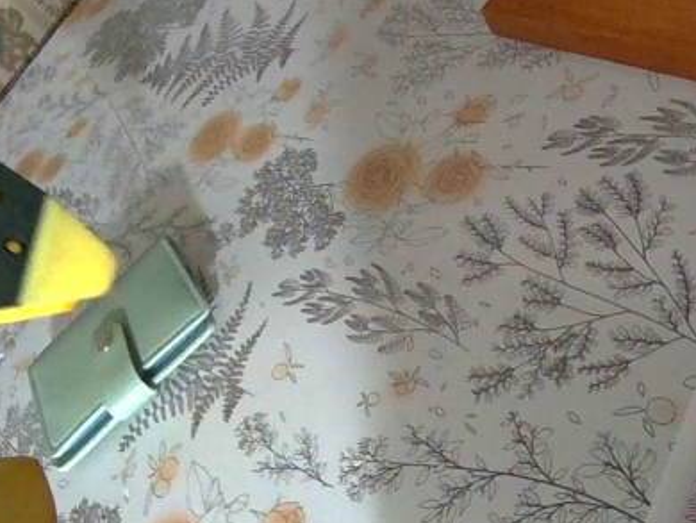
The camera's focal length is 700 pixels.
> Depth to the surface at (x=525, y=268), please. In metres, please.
Approximately 0.269 metres.
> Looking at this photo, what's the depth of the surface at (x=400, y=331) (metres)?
Approximately 0.288 metres.
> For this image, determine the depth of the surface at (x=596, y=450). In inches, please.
Approximately 8.7 inches.
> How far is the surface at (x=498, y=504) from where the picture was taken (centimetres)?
Approximately 23.1 centimetres.
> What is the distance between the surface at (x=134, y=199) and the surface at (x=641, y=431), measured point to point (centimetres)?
Approximately 34.3 centimetres.
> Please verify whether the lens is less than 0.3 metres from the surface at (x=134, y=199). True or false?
False.
